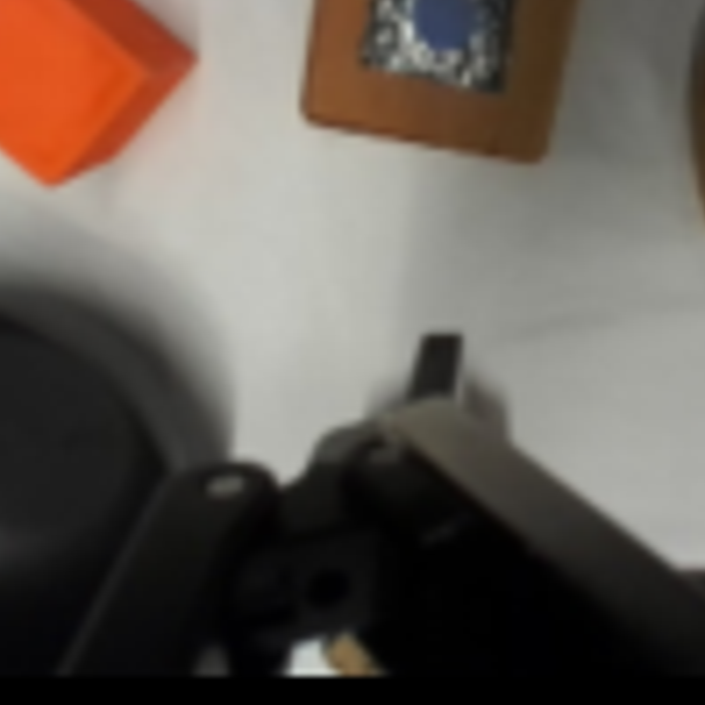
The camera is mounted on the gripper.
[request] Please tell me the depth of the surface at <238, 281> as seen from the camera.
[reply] 36.7 centimetres.
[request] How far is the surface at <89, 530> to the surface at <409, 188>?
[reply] 20.7 centimetres.
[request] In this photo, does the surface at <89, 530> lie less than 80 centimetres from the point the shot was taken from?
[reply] Yes.
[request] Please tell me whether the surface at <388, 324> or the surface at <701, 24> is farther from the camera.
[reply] The surface at <388, 324>.
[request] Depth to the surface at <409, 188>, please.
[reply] 34.2 centimetres.
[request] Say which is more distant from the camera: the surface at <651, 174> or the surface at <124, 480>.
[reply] The surface at <124, 480>.
